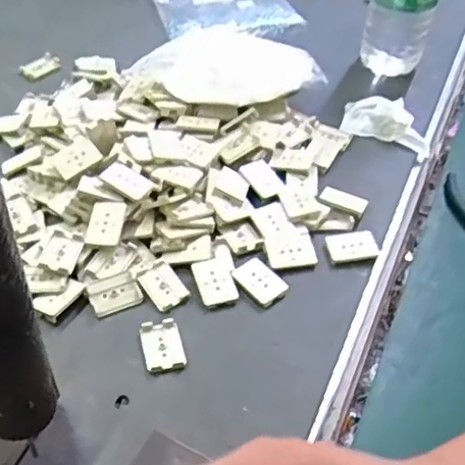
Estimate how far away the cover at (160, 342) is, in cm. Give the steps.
Edges: (151, 321), (163, 373)
Actual span ~ 3.8 cm
Span in the image = sqrt((163 - 151)**2 + (373 - 321)**2) = 53 px
Focal length ~ 630 px
Distance from the camera = focal length * actual span / span in the image = 630 * 3.8 / 53 = 45.2 cm
